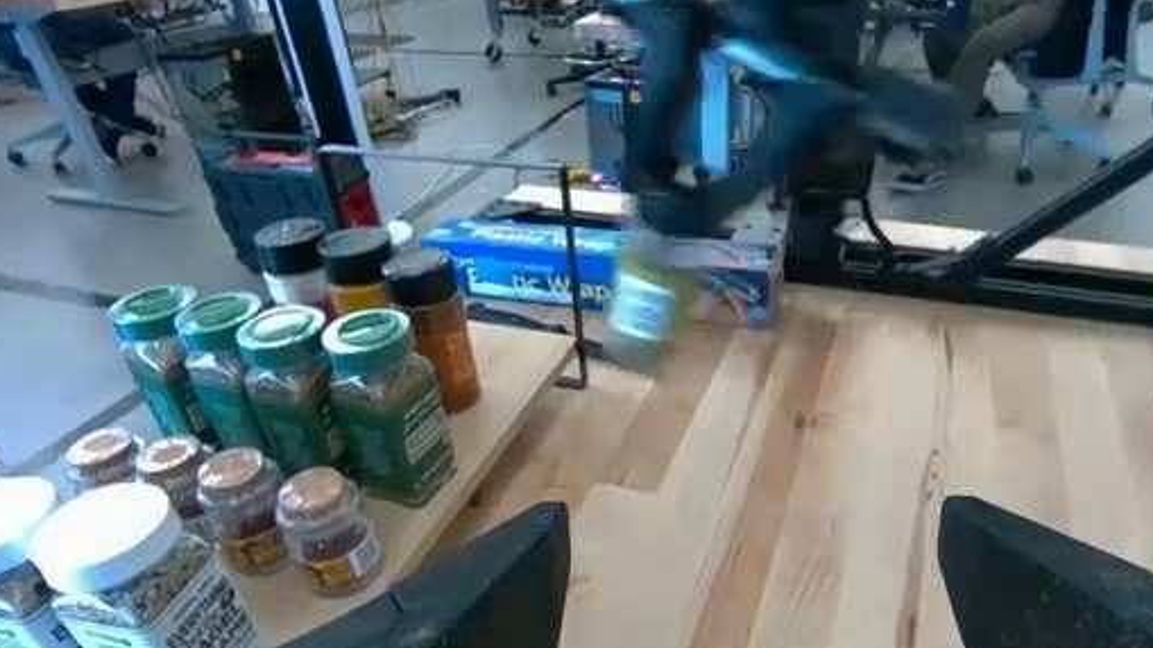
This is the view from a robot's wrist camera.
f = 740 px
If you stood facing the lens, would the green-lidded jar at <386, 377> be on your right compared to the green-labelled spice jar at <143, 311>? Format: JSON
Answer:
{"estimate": "no"}
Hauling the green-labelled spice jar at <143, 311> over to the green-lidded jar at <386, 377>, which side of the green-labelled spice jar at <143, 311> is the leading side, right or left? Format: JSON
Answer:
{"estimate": "right"}
